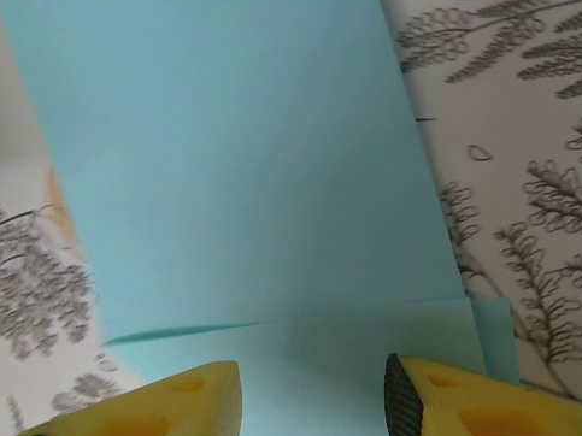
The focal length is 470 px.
[request] Estimate the distance from the camera to point 51,351. Roughly is fine.
[reply] 14 centimeters
[request] Give me the depth of point 448,146. Roughly is fine.
[reply] 9 centimeters
[request] Estimate depth: point 42,429. Roughly is fine.
[reply] 7 centimeters
[request] What depth does the camera see point 48,146 at? Roughly is fine.
[reply] 13 centimeters
[request] How far is it from point 51,351 over to point 99,54? Roughly is fine.
[reply] 9 centimeters
[request] Depth comparison between point 7,316 and point 99,54: which is farther?
[reply] Point 7,316
[request] Can you estimate how far point 37,219 is from point 7,316? Roughly is fine.
[reply] 4 centimeters
